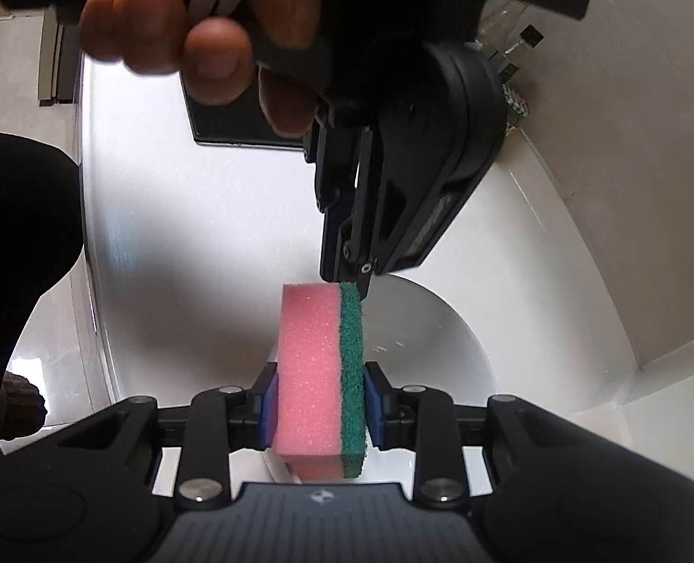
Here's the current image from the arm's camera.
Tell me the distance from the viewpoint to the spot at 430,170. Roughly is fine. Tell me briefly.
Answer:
In camera coordinates, the spot at 430,170 has a depth of 0.12 metres.
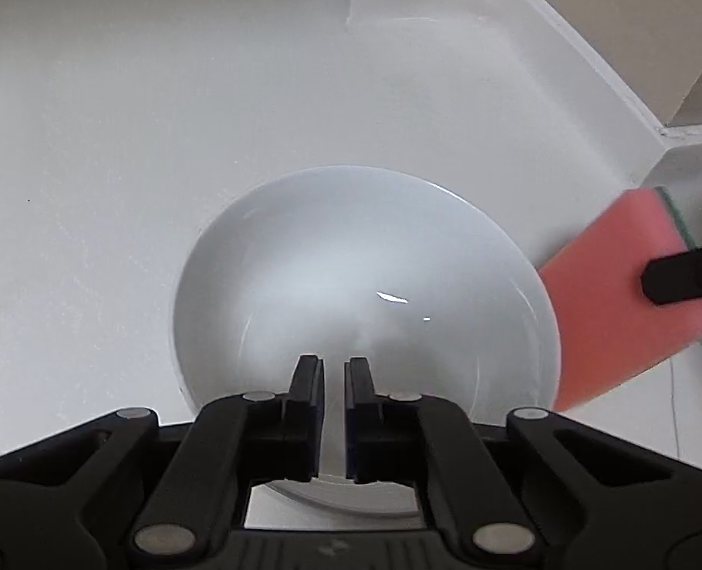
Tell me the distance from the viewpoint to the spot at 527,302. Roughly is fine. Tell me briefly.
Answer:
In camera coordinates, the spot at 527,302 has a depth of 0.25 metres.
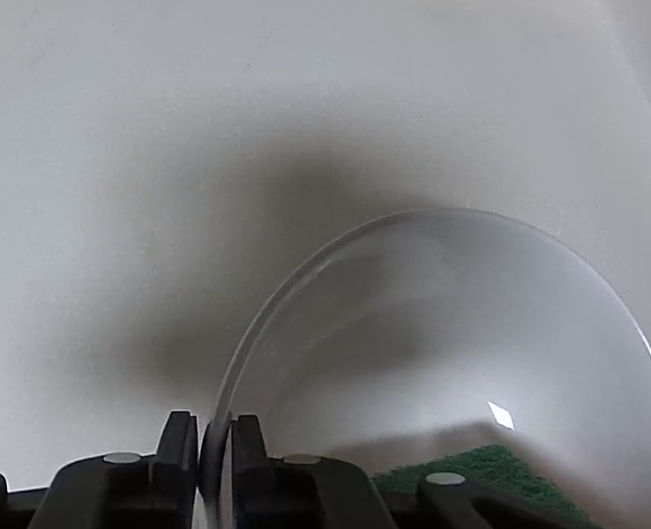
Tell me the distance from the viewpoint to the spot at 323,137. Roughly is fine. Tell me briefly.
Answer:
In camera coordinates, the spot at 323,137 has a depth of 0.28 metres.
